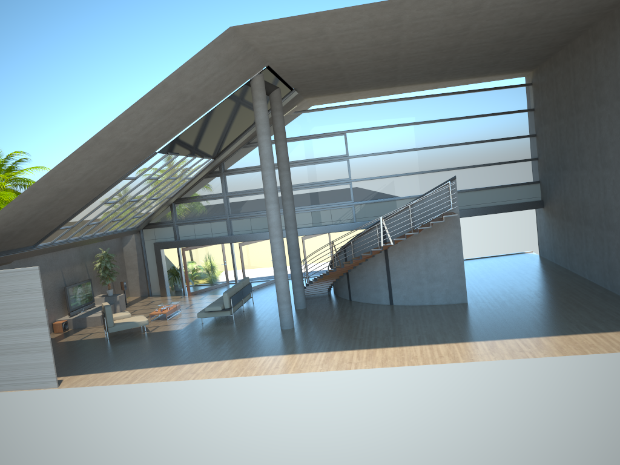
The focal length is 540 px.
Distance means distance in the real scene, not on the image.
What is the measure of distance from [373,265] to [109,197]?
8.13 meters

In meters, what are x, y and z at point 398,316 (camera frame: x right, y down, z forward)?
(2.44, 2.30, 14.75)

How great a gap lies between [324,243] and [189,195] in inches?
229

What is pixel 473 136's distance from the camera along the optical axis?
805 inches

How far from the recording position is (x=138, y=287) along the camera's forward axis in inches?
909

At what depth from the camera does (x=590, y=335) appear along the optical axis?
11366 millimetres

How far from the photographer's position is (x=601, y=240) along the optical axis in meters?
15.1

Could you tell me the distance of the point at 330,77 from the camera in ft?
55.0

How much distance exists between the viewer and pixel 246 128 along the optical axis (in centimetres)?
1848

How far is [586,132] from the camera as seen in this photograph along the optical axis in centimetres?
1538

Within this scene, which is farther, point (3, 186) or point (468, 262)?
point (3, 186)

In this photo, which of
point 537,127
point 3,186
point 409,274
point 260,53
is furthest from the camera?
point 3,186

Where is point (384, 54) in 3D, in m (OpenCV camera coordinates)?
(2.02, -4.82, 14.52)

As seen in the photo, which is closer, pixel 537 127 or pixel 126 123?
pixel 126 123

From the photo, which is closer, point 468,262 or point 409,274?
point 409,274

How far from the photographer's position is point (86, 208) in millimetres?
15411

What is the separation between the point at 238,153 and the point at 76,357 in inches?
388

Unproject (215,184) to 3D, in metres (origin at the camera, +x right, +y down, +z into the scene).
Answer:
(-3.75, -1.89, 21.37)

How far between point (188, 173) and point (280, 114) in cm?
458

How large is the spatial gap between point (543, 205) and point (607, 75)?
7.55m

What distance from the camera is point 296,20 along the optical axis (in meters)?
10.7

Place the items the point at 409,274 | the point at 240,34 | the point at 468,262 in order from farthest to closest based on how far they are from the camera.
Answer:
the point at 468,262 > the point at 409,274 > the point at 240,34

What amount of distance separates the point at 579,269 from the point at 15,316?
633 inches
